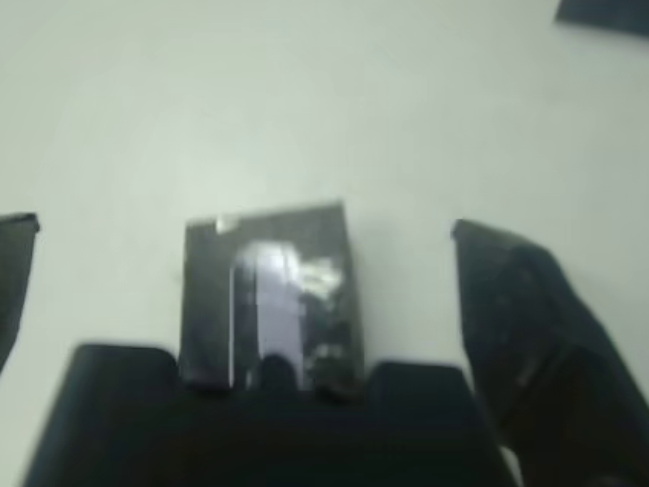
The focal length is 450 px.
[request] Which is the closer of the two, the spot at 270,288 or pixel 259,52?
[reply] the spot at 270,288
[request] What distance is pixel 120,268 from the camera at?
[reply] about 17.4 cm
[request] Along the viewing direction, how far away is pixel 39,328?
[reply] about 16.7 cm
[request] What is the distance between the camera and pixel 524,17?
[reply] about 20.3 cm
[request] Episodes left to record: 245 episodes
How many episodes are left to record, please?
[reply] 245 episodes
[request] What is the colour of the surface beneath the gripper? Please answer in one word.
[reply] White
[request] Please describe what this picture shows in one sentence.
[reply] A blurry view from a gripper shows its dark fingers on either side of a dark, roughly square object with a pale figure-like design, resting on a plain, pale surface.
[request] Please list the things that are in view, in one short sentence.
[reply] In view are a dark gripper, a dark square object with a pale design, a pale surface and part of a dark object in the upper right corner.
